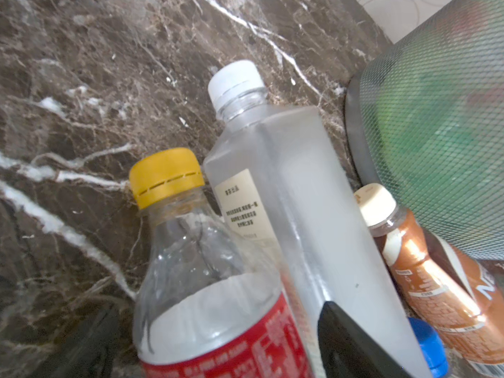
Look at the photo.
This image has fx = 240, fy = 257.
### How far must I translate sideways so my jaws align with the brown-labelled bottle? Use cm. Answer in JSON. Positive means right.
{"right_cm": 17.0}

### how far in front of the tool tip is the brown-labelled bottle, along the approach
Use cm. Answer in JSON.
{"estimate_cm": 5.4}

